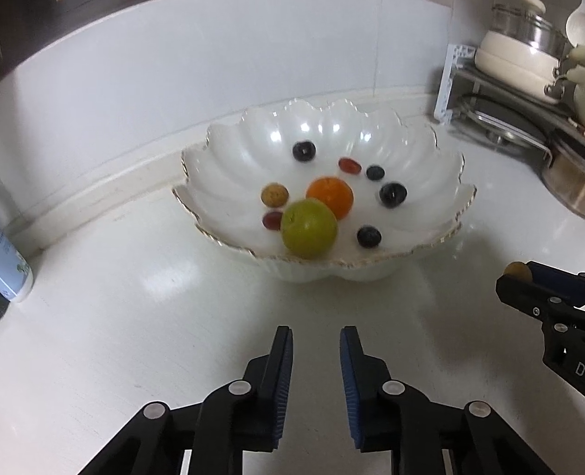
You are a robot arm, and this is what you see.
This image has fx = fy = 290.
1. Measure the straight-line distance from the spot at pixel 493,265 to the spot at pixel 501,408. Answer in mm. Roughly is fine. Reply in plain English.
Looks like 148 mm.
2. Work out whether the spot at pixel 81,241 or the spot at pixel 493,265 is the more distant one. Reply in plain English.
The spot at pixel 81,241 is the more distant one.
3. How far does the camera sit from the spot at pixel 289,71? Answer in mm. Roughly is fine. Reply in plain English.
Depth: 352 mm.
4. I want to know how far the spot at pixel 81,241 is from the spot at pixel 289,71. Answer in mm. Roughly is fine. Reply in plain English.
Somewhere around 360 mm.
5. Tell me the distance between the spot at pixel 491,46 and the spot at pixel 436,218. Answer in mm. Roughly is fine. Reply in plain English.
It's about 362 mm.
6. How far back from the lens is the spot at pixel 491,46? Answer in mm. Roughly is fine. Reply in plain English.
301 mm.
7. Give me the depth of the spot at pixel 501,408. Answer in mm. Roughly is fine. Reply in plain English.
Roughly 143 mm from the viewpoint.
8. camera to the spot at pixel 524,364 distance pls
Answer in mm. Roughly is fine. Reply in plain English.
Around 163 mm.
